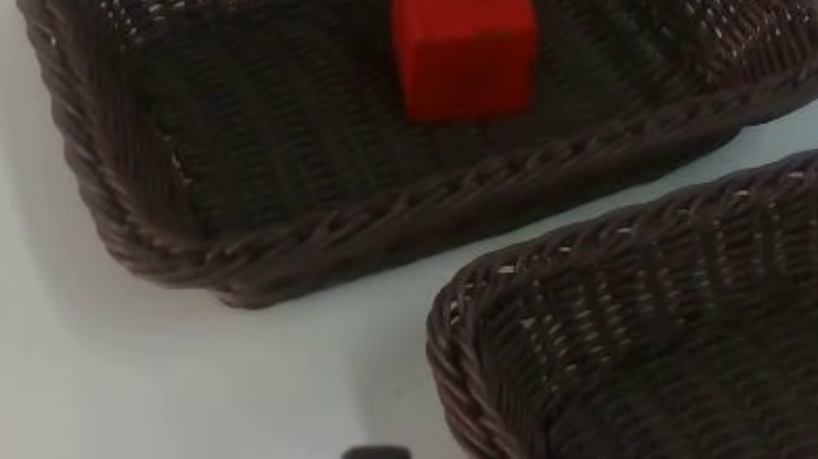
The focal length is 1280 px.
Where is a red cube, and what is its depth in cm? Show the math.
Location: (466, 28)
Edge pixels: (393, 38), (536, 25)
Apparent size = √((536 - 393)² + (38 - 25)²) = 144 px
Physical size ≈ 5.6 cm
Distance = focal length · physical size / apparent size = 1280 · 5.6 / 144 = 49.8 cm
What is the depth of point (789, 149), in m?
0.546
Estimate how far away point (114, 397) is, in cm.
46.2
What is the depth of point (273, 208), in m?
0.495
